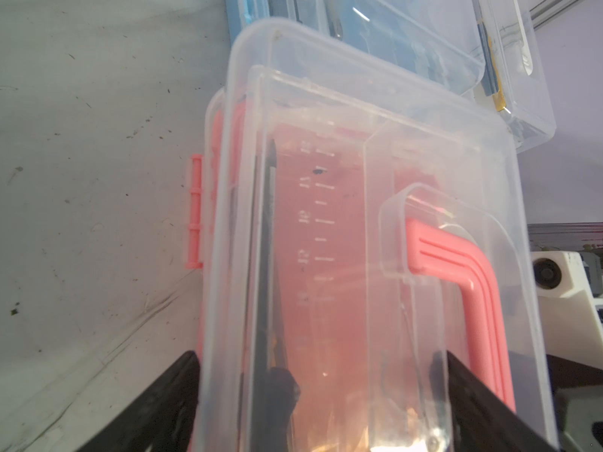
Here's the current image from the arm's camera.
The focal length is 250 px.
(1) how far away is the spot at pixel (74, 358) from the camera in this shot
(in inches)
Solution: 5.4 in
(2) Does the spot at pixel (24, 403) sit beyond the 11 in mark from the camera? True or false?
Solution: false
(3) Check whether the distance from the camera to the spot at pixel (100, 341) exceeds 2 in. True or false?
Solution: true
